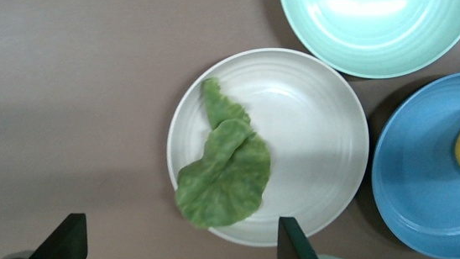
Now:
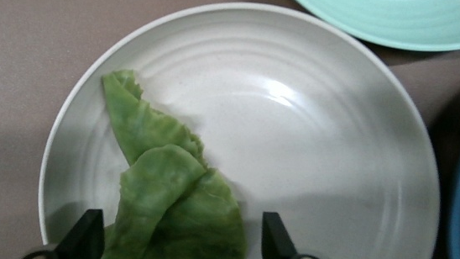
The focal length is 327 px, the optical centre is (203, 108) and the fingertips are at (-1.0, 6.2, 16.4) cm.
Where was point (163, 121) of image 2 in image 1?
[234, 106]
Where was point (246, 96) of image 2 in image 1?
[275, 93]
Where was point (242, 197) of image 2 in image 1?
[269, 147]
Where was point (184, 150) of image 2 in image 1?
[243, 121]
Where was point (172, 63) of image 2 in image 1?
[237, 74]
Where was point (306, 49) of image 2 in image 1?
[309, 72]
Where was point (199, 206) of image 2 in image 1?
[248, 151]
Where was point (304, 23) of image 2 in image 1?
[309, 59]
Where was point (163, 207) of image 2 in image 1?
[232, 150]
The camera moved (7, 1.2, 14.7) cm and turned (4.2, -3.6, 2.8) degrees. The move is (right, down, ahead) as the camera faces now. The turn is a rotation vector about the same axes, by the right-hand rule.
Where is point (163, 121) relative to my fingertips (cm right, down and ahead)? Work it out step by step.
Same point in image 1: (234, 106)
Lens distortion: small
Without the rotation = (234, 106) rotated by (-4.2, 3.6, -2.8) degrees = (255, 128)
Shift in x = 255 - 163 = 92 px
Pixels from centre = 255 - 203 = 52 px
Depth = (focal length * move right - pixels from centre * move ahead) / shift = (327 * 7 - 52 * 14.7) / 92 = (2289 - 764.4) / 92 = 1524.6 / 92 = 16.6 cm
Right of the camera = (x - centre x) * depth / focal length = (163 - 203) * 16.6 / 327 = -2.0 cm
Down from the camera = (y - centre y) * depth / focal length = (121 - 108) * 16.6 / 327 = 0.7 cm
From the fingertips = (right, down, depth) - fingertips = (-2.0, 0.7, 16.6) - (-1.0, 6.2, 16.4) = (-1.0, -5.5, 0.2) cm
Is that point where the fingertips would close? no
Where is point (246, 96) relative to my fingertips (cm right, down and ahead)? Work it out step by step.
Same point in image 1: (275, 93)
Lens distortion: small
Without the rotation = (275, 93) rotated by (-4.2, 3.6, -2.8) degrees = (297, 113)
Shift in x = 297 - 246 = 51 px
Pixels from centre = 297 - 203 = 94 px
Depth = (focal length * move right - pixels from centre * move ahead) / shift = (327 * 7 - 94 * 14.7) / 51 = (2289 - 1381.8) / 51 = 907.2 / 51 = 17.8 cm
Right of the camera = (x - centre x) * depth / focal length = (246 - 203) * 17.8 / 327 = 2.3 cm
Down from the camera = (y - centre y) * depth / focal length = (96 - 108) * 17.8 / 327 = -0.7 cm
From the fingertips = (right, down, depth) - fingertips = (2.3, -0.7, 17.8) - (-1.0, 6.2, 16.4) = (3.3, -6.9, 1.4) cm
Is that point where the fingertips would close? no
